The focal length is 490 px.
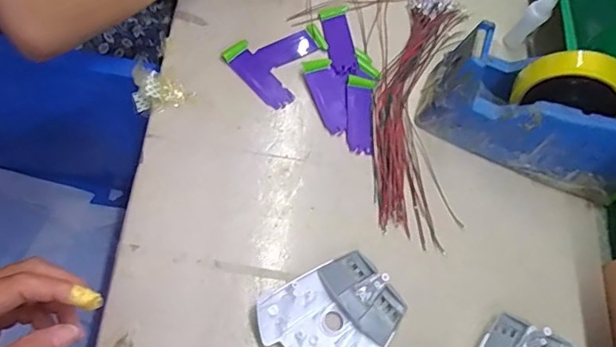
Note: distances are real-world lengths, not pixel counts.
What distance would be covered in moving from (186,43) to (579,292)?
1.442 feet

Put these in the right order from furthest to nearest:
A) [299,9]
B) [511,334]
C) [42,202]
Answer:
[42,202] → [299,9] → [511,334]

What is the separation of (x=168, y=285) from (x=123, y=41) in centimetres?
32.9

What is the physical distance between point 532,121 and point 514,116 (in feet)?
0.051

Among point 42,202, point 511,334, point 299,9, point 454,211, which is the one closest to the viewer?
point 511,334

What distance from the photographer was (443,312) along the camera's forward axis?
42.5 centimetres

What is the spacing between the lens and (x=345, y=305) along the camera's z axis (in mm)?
404

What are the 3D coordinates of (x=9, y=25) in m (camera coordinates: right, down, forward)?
(-0.244, -0.122, 0.394)

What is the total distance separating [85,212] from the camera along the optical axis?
77.1 centimetres

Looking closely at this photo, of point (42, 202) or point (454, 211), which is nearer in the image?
point (454, 211)

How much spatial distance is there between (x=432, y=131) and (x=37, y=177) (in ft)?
2.096

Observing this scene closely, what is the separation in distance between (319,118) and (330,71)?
0.052 m

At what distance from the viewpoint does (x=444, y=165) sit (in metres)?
0.479

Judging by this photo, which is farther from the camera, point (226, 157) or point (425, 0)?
point (425, 0)

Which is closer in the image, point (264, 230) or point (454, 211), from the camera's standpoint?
point (264, 230)

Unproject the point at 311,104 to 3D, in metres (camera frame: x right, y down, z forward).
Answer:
(0.003, -0.067, 0.478)

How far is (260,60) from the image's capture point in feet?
1.602

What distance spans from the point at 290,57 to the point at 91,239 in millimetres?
480

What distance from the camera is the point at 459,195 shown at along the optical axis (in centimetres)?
47.0

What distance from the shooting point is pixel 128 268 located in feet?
1.258

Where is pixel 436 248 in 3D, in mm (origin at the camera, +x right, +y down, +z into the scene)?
(115, 68, 446)

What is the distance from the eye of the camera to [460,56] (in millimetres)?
453

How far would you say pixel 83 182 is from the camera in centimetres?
78.0
